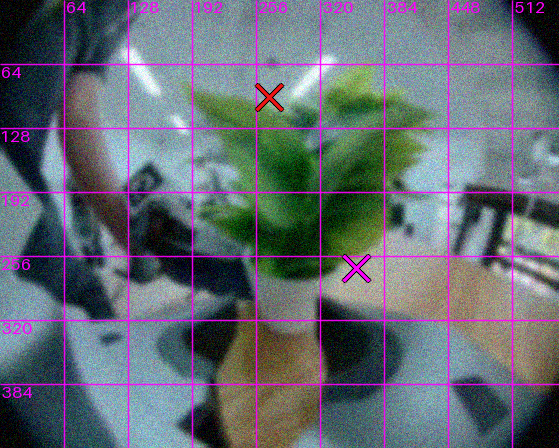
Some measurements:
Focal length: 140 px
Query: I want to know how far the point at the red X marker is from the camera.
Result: about 3.23 m
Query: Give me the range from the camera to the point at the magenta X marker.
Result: about 0.31 m
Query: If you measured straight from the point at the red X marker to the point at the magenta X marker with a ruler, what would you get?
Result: about 4.72 m
